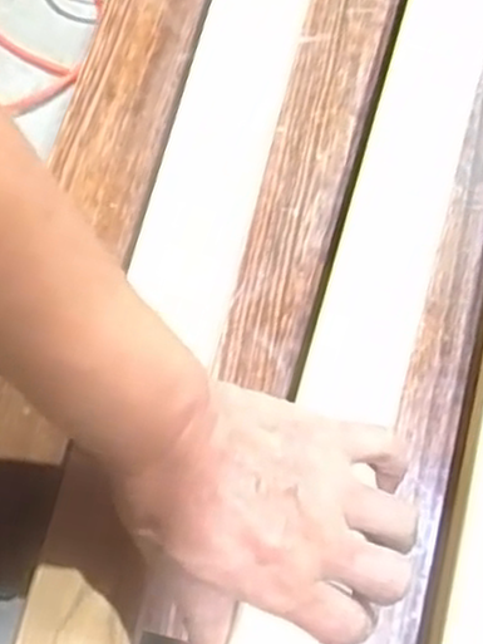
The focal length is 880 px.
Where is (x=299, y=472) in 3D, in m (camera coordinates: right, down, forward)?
(0.026, 0.067, 0.395)

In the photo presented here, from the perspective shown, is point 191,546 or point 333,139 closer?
point 191,546

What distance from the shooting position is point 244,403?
40.9 cm

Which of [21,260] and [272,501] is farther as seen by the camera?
[272,501]

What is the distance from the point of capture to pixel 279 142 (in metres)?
0.523

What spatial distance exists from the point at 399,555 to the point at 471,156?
9.42 inches

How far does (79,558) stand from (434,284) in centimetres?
23.4

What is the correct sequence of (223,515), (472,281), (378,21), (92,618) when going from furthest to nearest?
(378,21)
(472,281)
(92,618)
(223,515)

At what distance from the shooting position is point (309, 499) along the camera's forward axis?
392 millimetres

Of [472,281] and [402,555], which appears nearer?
[402,555]

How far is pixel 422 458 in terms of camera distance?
461 mm

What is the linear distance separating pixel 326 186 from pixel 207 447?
7.73 inches

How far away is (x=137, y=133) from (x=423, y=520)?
277 mm

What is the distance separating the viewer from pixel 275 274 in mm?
498

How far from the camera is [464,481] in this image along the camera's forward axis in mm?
453

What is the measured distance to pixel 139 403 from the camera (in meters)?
0.355

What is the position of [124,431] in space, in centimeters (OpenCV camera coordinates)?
(-4.6, 4.3, 35.5)

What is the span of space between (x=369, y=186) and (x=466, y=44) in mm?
113

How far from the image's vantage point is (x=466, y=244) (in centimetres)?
49.4

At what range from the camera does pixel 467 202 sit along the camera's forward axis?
1.643 ft

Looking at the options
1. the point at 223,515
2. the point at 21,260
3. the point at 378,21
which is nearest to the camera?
the point at 21,260

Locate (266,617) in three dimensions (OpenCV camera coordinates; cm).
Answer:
(1.2, 13.7, 41.7)

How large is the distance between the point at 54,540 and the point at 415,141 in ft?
0.950
